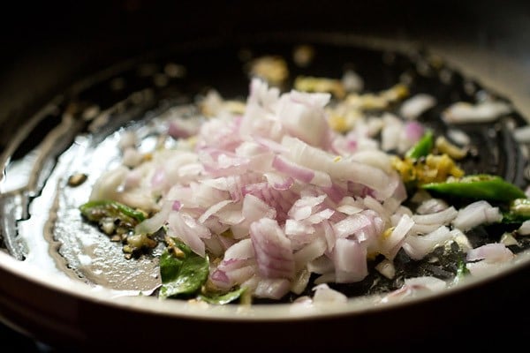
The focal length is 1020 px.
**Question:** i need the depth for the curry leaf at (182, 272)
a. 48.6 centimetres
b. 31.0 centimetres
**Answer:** b

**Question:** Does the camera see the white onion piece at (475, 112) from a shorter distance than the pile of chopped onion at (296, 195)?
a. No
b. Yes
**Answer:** a

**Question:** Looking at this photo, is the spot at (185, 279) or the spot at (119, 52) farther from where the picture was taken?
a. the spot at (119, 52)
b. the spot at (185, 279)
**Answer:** a

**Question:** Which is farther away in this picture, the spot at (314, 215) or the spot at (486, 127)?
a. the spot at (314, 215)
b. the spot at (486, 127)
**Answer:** b

